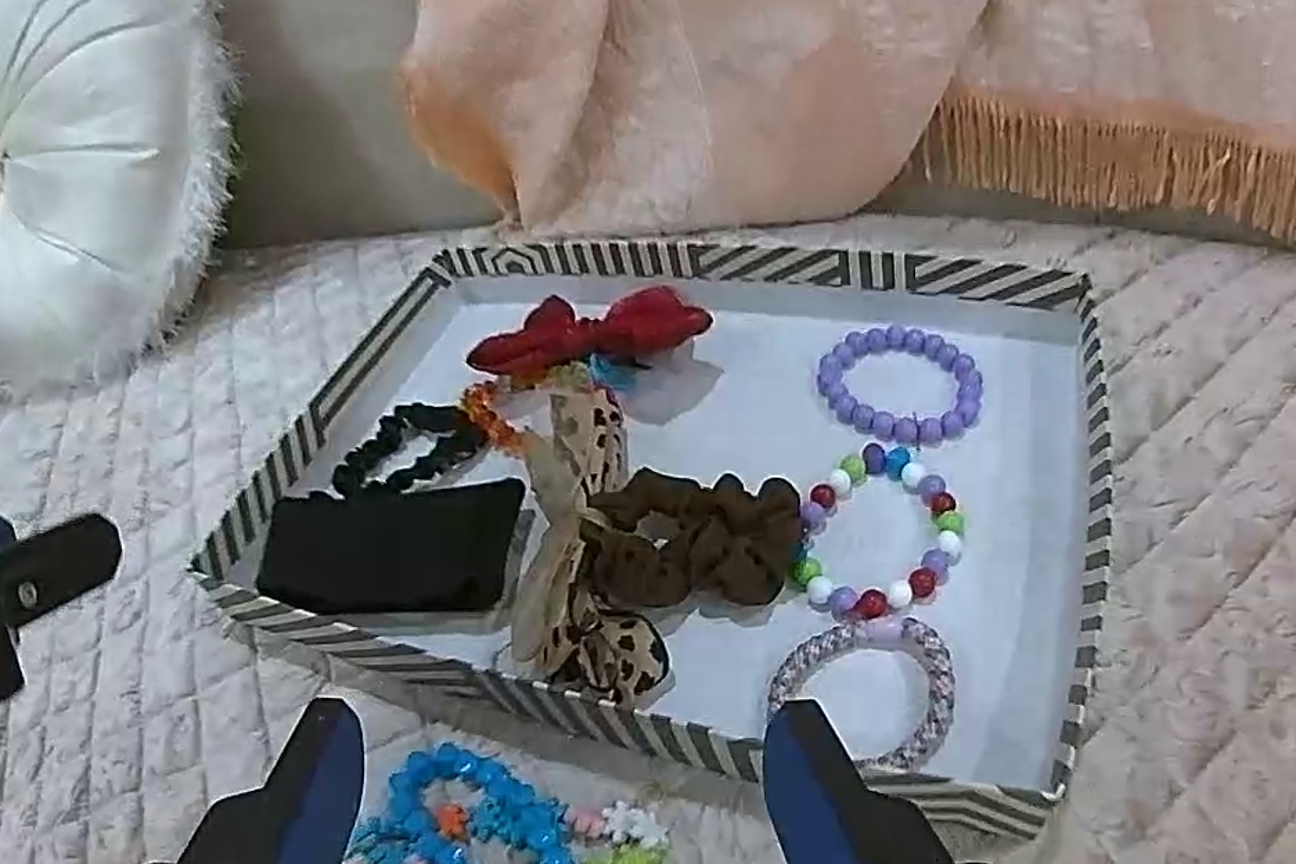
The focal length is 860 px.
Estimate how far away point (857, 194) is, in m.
0.405
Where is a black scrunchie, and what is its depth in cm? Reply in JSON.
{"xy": [406, 442], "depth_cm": 40.2}
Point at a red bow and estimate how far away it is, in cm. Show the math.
Position in the image: (593, 331)
Edge pixels: (469, 350), (711, 314)
Span in pixels = √((711 - 469)² + (350 - 314)²) = 245 px
Real span ≈ 10.8 cm
Distance from the camera = focal length × real span / span in pixels = 860 × 10.8 / 245 = 37.9 cm
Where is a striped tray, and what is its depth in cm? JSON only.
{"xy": [1091, 490], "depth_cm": 24.6}
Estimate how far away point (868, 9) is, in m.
0.329
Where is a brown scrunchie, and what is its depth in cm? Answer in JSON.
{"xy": [704, 546], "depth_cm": 28.0}
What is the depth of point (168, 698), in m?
0.339
